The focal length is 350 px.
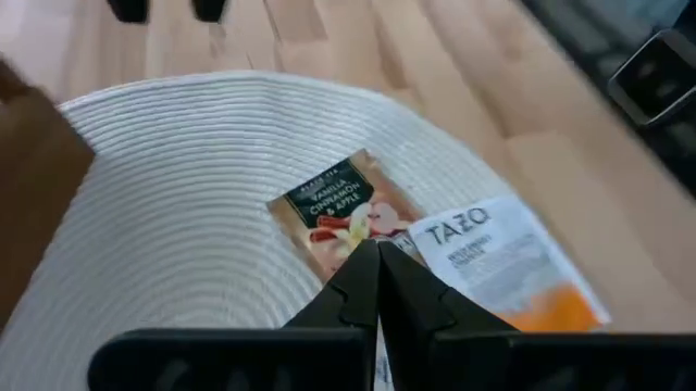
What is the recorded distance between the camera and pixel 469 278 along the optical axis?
6.92 inches

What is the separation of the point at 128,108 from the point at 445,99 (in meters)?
0.210

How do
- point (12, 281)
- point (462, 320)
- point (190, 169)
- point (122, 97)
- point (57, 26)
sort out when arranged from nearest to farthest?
1. point (462, 320)
2. point (12, 281)
3. point (190, 169)
4. point (122, 97)
5. point (57, 26)

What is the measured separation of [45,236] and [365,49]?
232 millimetres

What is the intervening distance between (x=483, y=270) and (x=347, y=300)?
131mm

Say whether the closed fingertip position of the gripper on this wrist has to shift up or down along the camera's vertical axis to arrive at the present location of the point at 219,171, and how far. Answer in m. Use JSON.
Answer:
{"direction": "up", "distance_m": 0.035}

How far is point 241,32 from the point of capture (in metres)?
0.273

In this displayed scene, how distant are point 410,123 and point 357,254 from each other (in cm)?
15.5

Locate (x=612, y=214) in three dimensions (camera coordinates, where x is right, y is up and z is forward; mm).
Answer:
(154, -10, 205)

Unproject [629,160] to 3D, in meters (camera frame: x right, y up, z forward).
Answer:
(0.183, 0.025, 0.229)

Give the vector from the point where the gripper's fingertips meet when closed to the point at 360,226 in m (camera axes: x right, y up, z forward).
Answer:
(-0.005, 0.004, 0.076)

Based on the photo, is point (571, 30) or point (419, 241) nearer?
point (419, 241)

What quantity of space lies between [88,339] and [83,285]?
1.05 inches

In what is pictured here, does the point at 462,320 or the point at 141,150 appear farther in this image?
the point at 141,150

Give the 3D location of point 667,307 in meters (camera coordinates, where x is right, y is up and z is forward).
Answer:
(0.161, -0.056, 0.177)

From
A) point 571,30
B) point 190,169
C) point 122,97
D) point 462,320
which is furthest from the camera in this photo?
point 571,30

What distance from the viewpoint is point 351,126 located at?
225mm

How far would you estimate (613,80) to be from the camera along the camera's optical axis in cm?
24.6

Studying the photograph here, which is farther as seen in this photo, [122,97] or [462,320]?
[122,97]

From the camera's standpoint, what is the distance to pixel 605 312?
0.569ft

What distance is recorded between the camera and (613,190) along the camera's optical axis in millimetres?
215

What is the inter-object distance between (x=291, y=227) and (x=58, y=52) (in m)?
0.224

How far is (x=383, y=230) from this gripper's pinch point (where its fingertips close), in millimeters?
77

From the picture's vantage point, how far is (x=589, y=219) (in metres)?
0.202

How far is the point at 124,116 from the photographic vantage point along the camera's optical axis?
21.9 centimetres

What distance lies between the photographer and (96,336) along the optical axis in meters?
0.152

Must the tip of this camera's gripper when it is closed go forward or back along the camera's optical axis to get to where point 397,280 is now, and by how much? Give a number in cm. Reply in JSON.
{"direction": "back", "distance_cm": 3.1}
